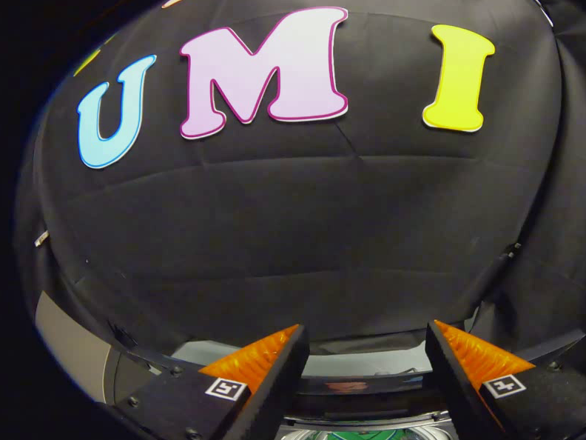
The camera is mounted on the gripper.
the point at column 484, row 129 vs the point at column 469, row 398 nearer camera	the point at column 469, row 398
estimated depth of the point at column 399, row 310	65.3 centimeters
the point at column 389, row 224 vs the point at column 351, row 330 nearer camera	the point at column 389, row 224
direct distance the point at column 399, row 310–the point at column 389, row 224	36.1 centimeters
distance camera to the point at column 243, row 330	77.7 centimeters
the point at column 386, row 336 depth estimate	74.5 centimeters
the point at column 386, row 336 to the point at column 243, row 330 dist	52.7 centimeters
